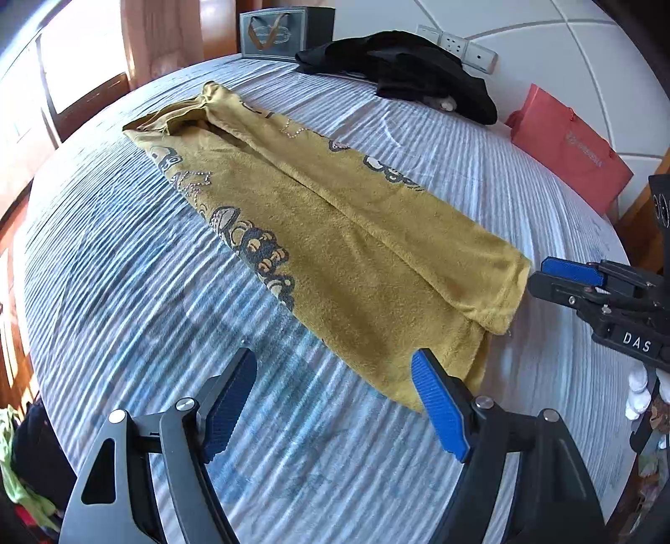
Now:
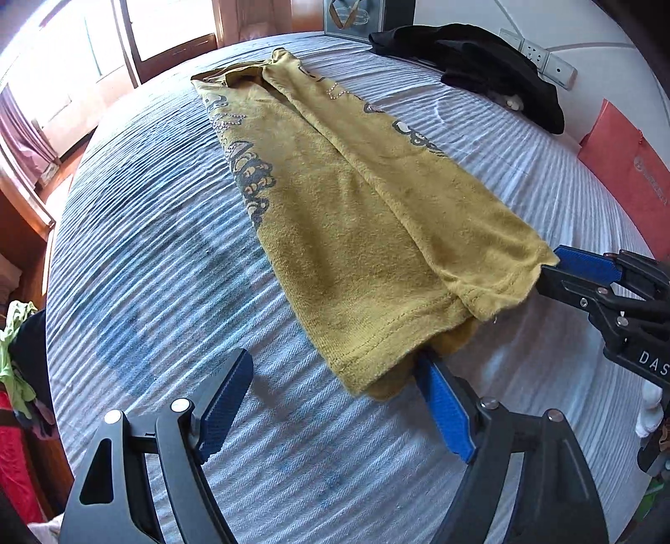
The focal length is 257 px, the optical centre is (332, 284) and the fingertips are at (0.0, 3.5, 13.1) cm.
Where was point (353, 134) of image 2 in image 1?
[332, 180]
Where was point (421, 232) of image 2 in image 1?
[435, 276]
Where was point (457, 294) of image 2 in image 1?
[476, 320]
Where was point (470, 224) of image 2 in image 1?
[461, 253]
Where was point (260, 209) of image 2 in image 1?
[286, 288]
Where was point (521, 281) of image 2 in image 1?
[513, 293]
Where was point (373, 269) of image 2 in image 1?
[408, 319]
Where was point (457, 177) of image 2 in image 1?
[438, 209]
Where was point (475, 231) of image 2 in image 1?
[467, 258]
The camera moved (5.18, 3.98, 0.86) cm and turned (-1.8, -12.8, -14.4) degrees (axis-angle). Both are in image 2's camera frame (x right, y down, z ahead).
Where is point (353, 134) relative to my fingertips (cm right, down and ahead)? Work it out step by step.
Same point in image 1: (332, 180)
Lens distortion: significant, but it mostly cancels in the depth
With the camera's turn undone = (332, 180) rotated by (1.8, 12.8, 14.4) degrees = (419, 177)
Disparity in x = 419 - 353 = 66 px
Pixels from centre = 419 - 332 = 87 px
Depth = (focal length * move right - pixels from centre * move ahead) / disparity = (257 * 5.18 - 87 * 0.86) / 66 = (1331.26 - 74.82) / 66 = 1256.44 / 66 = 19.0 cm
Right of the camera: about 1.7 cm
Down from the camera: about -12.7 cm
Offset = (right, down, depth) - fingertips = (1.7, -12.7, 19.0) - (0.0, 3.5, 13.1) = (1.7, -16.2, 5.9) cm
Would the fingertips close on that exact spot? no
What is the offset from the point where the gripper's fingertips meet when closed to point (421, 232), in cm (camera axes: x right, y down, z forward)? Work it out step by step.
Same point in image 1: (435, 276)
Lens distortion: small
With the camera's turn undone = (435, 276) rotated by (1.8, 12.8, 14.4) degrees = (509, 303)
Disparity in x = 509 - 421 = 88 px
Pixels from centre = 509 - 332 = 177 px
Depth = (focal length * move right - pixels from centre * move ahead) / disparity = (257 * 5.18 - 177 * 0.86) / 88 = (1331.26 - 152.22) / 88 = 1179.04 / 88 = 13.4 cm
Right of the camera: about 4.9 cm
Down from the camera: about -2.9 cm
Offset = (right, down, depth) - fingertips = (4.9, -2.9, 13.4) - (0.0, 3.5, 13.1) = (4.9, -6.4, 0.3) cm
Would the fingertips close on that exact spot? no
